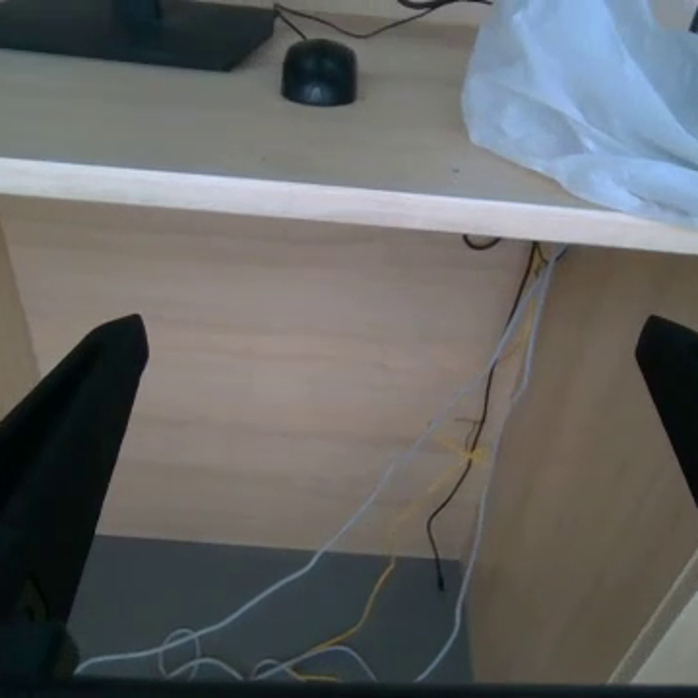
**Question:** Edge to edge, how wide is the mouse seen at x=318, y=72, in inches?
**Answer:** 1.9

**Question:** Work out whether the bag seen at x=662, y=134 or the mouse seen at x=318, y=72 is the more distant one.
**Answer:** mouse

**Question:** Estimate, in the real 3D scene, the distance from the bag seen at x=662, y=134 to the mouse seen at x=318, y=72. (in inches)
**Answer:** 8.5

